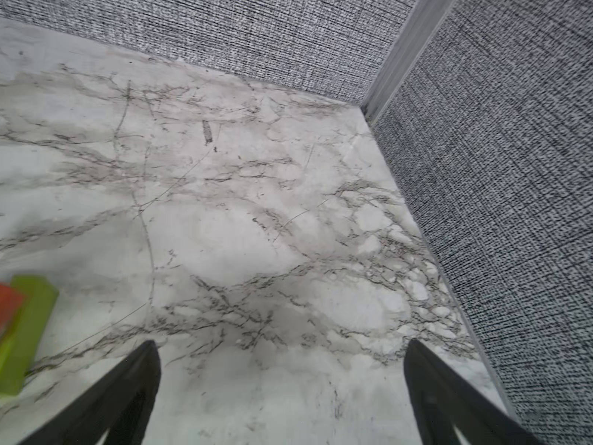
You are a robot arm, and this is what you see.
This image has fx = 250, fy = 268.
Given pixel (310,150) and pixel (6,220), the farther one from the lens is pixel (310,150).
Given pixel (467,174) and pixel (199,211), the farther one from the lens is pixel (467,174).
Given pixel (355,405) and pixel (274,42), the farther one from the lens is pixel (274,42).
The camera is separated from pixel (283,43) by 42.4cm.
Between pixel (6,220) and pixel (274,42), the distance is 42.0cm.
